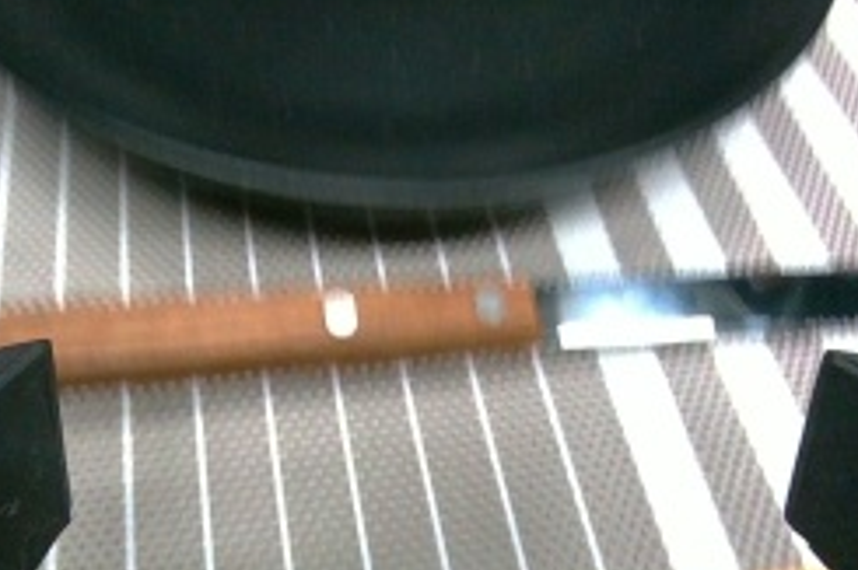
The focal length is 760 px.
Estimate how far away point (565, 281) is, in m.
0.149
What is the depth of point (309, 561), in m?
0.126
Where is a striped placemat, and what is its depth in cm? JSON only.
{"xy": [323, 512], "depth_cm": 13.0}
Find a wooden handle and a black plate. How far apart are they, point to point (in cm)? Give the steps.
Wooden handle: pixel (138, 340), depth ≈ 13.3 cm
Black plate: pixel (379, 68), depth ≈ 17.4 cm
Difference in the image plane ≈ 7.7 cm
Depth difference = 17.4 - 13.3 = 4.1 cm
Straight-line distance = √(difference in the image plane² + depth difference²) = √(7.7² + 4.1²) = 8.7 cm
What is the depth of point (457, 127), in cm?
16.0
